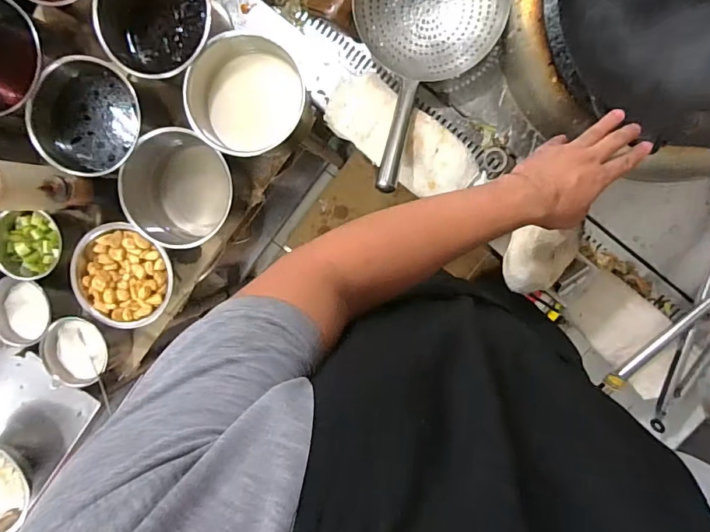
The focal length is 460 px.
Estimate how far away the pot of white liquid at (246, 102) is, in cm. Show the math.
Edge pixels: (183, 100), (309, 100)
Actual size ≈ 19.4 cm
Size in the image = 309 - 183 = 126 px
Depth = focal length * actual size / size in the image = 460 * 19.4 / 126 = 70.8 cm
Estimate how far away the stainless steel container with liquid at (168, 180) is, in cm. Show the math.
Edge pixels: (175, 126), (175, 250)
Actual size ≈ 19.8 cm
Size in the image = 250 - 126 = 124 px
Depth = focal length * actual size / size in the image = 460 * 19.8 / 124 = 73.5 cm
